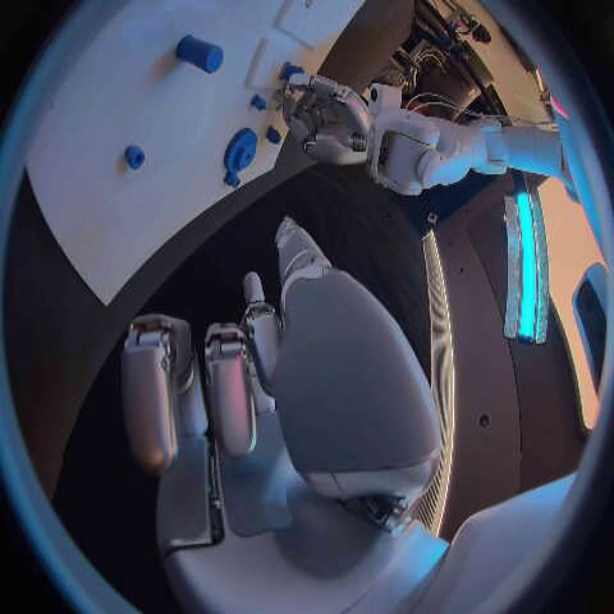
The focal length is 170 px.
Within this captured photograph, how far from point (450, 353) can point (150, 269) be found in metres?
2.00

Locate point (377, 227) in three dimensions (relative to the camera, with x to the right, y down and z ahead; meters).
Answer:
(0.739, -0.625, 1.529)

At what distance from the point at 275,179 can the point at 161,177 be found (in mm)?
388

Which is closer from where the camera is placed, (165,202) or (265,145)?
(165,202)

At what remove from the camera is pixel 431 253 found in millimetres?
2137

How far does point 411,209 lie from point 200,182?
10.107 ft

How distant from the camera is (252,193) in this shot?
392 millimetres

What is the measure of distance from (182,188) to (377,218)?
5.968 ft

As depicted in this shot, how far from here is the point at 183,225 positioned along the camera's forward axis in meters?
0.22

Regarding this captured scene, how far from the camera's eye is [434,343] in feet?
4.58

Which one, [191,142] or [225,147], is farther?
[225,147]

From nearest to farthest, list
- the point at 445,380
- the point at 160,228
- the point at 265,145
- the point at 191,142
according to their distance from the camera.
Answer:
the point at 191,142, the point at 160,228, the point at 265,145, the point at 445,380

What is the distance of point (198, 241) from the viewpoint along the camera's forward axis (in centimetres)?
30.4

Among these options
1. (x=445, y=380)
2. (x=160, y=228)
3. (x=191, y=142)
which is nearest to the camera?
(x=191, y=142)

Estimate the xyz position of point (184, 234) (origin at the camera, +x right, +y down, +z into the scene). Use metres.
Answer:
(-0.203, -0.100, 0.250)

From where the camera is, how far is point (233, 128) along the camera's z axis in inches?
6.71

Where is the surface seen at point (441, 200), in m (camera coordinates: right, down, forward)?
(2.155, -1.320, 1.954)

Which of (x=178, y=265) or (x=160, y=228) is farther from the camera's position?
(x=178, y=265)

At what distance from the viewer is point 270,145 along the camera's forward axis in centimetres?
28.2

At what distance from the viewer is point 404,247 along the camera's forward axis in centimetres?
177.6

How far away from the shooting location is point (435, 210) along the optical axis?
211.2 cm

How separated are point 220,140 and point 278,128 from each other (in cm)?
14.5

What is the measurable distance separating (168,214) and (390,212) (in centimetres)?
234.2
